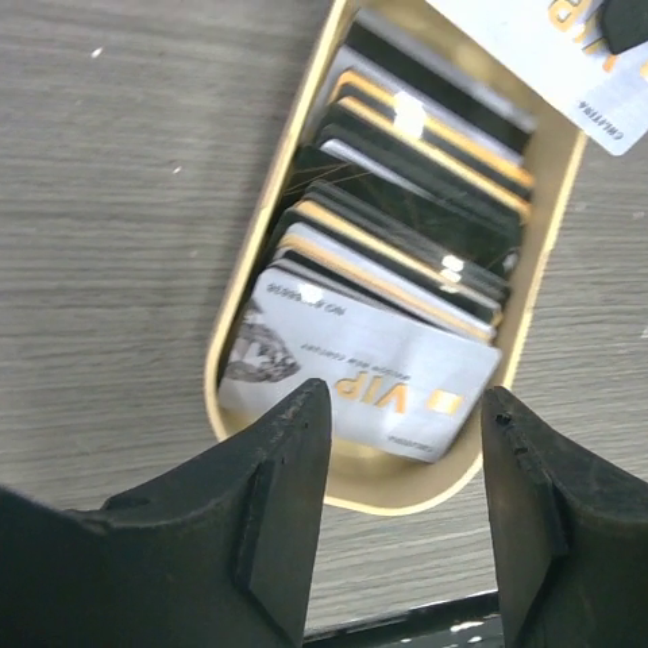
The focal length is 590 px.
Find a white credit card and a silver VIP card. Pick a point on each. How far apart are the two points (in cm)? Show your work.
White credit card: at (613, 93), depth ≈ 17.7 cm
Silver VIP card: at (407, 374), depth ≈ 20.4 cm
Difference in the image plane ≈ 10.8 cm
Depth difference = 20.4 − 17.7 = 2.7 cm
Total distance = √(difference in the image plane² + depth difference²) = √(10.8² + 2.7²) = 11.1 cm
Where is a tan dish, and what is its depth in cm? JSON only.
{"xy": [382, 485], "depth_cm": 20.9}
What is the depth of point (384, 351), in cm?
20.1
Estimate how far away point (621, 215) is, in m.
0.28
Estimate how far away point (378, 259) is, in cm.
20.2
